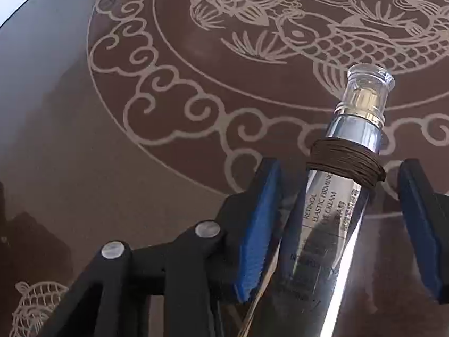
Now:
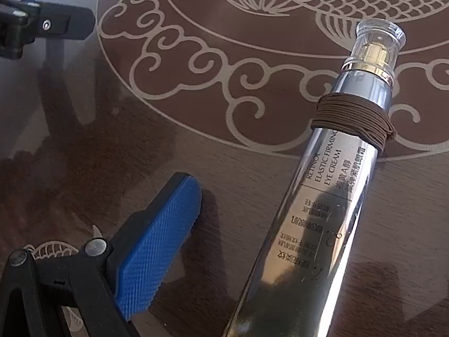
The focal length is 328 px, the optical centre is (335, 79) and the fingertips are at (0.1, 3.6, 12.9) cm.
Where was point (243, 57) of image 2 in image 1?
[241, 106]
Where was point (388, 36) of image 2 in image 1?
[378, 81]
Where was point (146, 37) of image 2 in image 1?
[140, 75]
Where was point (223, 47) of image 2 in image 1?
[220, 93]
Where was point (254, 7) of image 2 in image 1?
[250, 52]
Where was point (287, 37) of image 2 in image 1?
[284, 87]
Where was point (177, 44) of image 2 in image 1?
[172, 86]
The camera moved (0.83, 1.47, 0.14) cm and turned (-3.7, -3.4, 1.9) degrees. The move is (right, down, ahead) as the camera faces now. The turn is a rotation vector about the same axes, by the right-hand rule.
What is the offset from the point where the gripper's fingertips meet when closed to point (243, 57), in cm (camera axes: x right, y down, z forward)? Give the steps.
Match in image 1: (241, 106)
Lens distortion: small
Corrected for the turn = (241, 106) rotated by (3.7, 3.4, -1.9) degrees = (263, 87)
Parallax in y = 87 - 57 = 30 px
Pixels from centre = 87 - 79 = 8 px
Depth = (focal length · move down - pixels from centre · move ahead) / parallax = (328 · 1.47 - 8 · 0.14) / 30 = (482.16 - 1.12) / 30 = 481.04 / 30 = 16.0 cm
Right of the camera = (x - centre x) · depth / focal length = (243 - 335) · 16.0 / 328 = -4.5 cm
Down from the camera = (y - centre y) · depth / focal length = (57 - 79) · 16.0 / 328 = -1.1 cm
Offset = (right, down, depth) - fingertips = (-4.5, -1.1, 16.0) - (0.1, 3.6, 12.9) = (-4.6, -4.7, 3.1) cm
Between the fingers? no
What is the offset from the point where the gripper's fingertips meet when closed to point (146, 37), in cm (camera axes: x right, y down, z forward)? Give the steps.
Match in image 1: (140, 75)
Lens distortion: too large to triangulate
Depth by eye ≈ 16.1 cm
Right of the camera ≈ -10.6 cm
Down from the camera ≈ -2.4 cm
Offset = (right, down, depth) - fingertips = (-10.6, -2.4, 16.1) - (0.1, 3.6, 12.9) = (-10.7, -6.0, 3.2) cm
Between the fingers? no
